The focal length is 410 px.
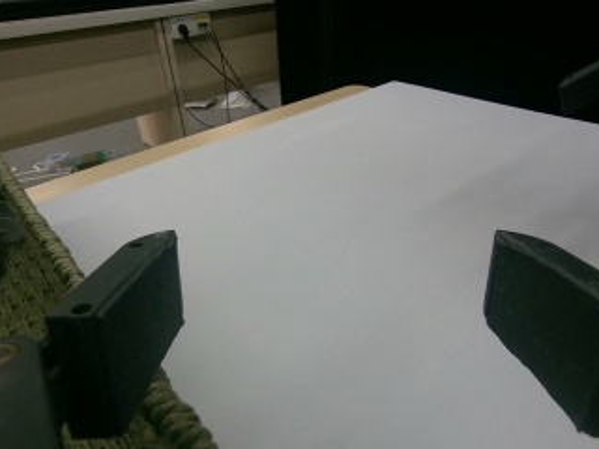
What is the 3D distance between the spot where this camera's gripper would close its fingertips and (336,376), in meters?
0.146

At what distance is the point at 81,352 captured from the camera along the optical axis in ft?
0.213

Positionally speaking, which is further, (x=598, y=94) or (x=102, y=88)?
(x=102, y=88)

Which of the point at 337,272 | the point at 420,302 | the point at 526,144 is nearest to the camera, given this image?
the point at 420,302

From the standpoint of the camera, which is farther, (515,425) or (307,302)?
(307,302)

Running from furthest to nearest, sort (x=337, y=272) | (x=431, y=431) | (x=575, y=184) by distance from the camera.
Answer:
(x=575, y=184), (x=337, y=272), (x=431, y=431)

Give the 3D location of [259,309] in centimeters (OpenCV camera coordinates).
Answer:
(-2.8, 5.9, 28.2)

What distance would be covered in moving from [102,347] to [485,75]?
1152mm

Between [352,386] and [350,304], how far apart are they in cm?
6.5

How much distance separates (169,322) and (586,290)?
0.272 ft

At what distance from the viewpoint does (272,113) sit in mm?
662

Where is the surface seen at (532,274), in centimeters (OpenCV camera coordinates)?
(4.8, 1.0, 8.3)

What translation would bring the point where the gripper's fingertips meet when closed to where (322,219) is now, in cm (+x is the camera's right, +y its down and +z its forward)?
(1.1, -1.2, 25.7)

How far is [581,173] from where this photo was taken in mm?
417

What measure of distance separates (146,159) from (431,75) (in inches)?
36.57

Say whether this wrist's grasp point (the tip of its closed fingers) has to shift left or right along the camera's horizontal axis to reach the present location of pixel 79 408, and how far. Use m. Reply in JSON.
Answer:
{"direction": "left", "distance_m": 0.047}

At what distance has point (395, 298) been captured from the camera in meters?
0.285

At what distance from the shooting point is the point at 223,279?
1.016 feet

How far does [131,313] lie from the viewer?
0.245ft

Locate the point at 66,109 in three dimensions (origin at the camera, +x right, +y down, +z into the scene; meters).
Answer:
(-0.821, -0.406, 1.426)

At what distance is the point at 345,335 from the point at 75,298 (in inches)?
8.27

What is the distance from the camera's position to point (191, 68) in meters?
1.605

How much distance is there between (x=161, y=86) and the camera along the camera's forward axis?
5.201ft

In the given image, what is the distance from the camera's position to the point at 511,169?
0.432 metres

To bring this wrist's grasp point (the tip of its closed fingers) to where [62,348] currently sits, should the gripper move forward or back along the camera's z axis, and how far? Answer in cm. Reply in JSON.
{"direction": "back", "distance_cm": 4.9}

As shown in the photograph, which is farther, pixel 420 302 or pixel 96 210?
pixel 96 210

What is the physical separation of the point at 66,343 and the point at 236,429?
0.561 ft
